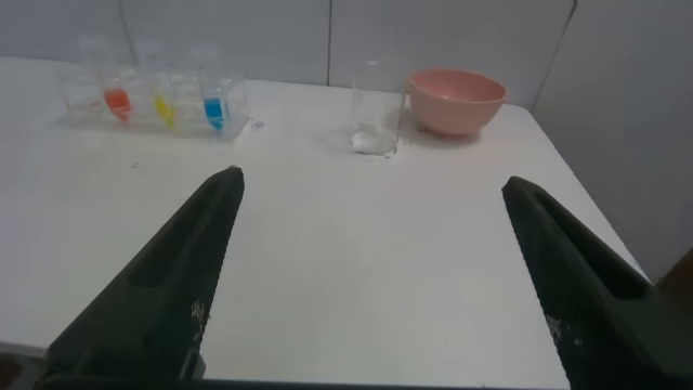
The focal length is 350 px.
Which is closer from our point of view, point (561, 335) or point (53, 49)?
point (561, 335)

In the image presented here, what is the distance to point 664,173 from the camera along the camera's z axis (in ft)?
2.34

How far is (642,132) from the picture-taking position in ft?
2.19

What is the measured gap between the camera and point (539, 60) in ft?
2.04

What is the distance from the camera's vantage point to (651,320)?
70mm

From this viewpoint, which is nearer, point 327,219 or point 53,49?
point 327,219

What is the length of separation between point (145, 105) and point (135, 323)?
1.719 feet

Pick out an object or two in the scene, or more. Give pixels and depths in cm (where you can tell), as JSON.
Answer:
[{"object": "tubes", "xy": [162, 106], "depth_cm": 48.4}, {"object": "container", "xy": [378, 109]}]

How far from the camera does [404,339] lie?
275 millimetres

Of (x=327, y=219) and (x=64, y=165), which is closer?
(x=327, y=219)

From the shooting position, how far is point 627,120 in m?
0.66

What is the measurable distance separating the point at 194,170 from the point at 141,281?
399mm

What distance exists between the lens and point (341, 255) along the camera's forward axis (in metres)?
0.34

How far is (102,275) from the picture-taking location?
1.010ft

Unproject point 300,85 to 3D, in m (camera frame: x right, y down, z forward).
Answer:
(-0.086, -0.225, 0.696)

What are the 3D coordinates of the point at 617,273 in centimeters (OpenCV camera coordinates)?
(6.3, 1.7, 8.0)

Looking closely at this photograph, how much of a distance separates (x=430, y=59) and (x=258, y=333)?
56.5cm

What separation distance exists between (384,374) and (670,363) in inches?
8.51
